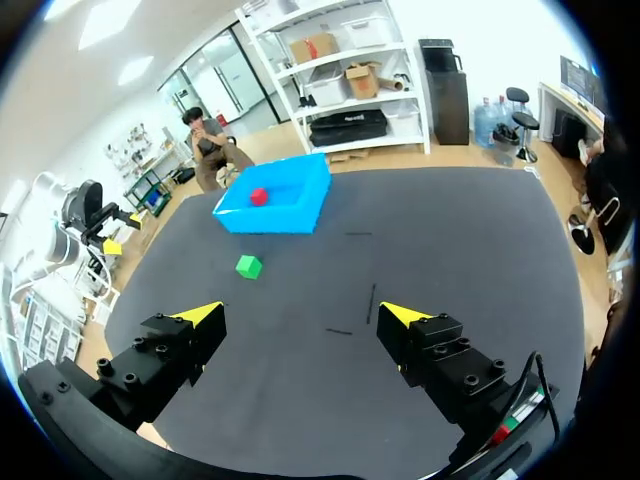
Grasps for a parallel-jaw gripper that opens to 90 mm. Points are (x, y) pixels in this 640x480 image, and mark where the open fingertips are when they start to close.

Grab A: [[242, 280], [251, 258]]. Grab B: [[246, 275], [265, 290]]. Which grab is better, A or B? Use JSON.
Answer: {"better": "A", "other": "finger_hits_object"}

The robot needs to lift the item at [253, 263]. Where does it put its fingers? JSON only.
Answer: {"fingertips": [[236, 274], [266, 257]]}

